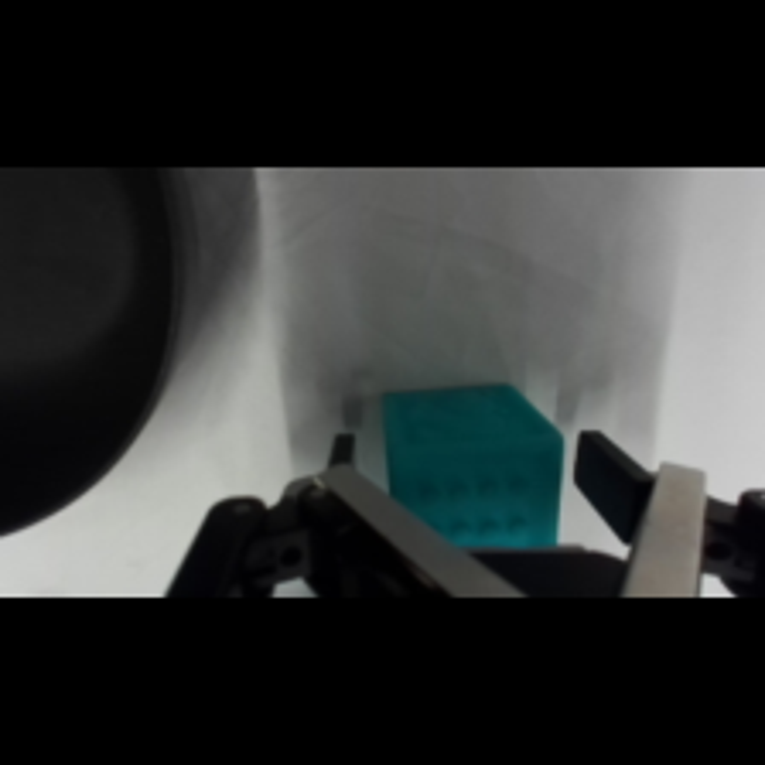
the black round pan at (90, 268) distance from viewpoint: 15.1 centimetres
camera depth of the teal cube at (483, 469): 12.7 centimetres
